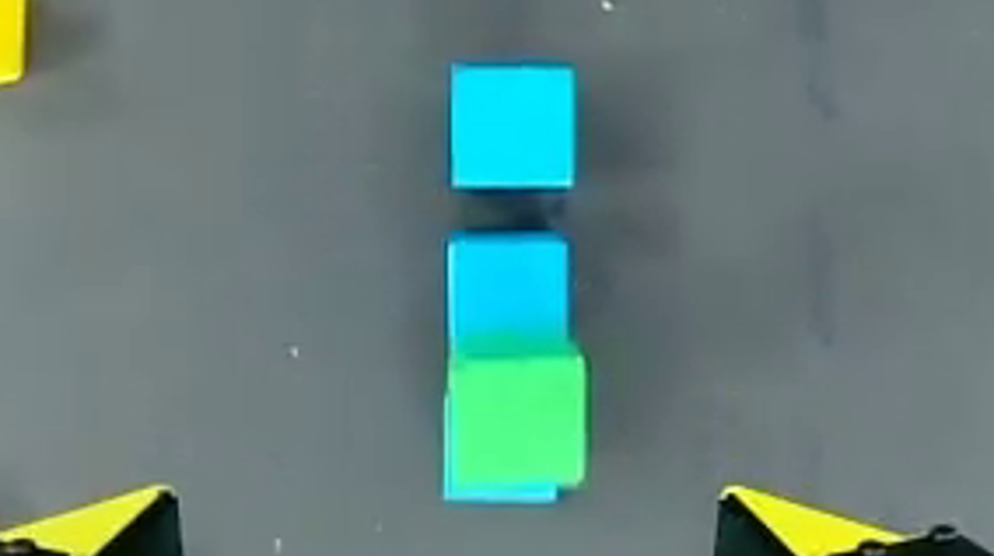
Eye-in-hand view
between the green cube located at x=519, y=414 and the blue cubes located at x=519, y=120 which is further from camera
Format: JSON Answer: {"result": "blue cubes"}
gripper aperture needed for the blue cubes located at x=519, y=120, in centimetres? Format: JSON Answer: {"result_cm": 3.1}
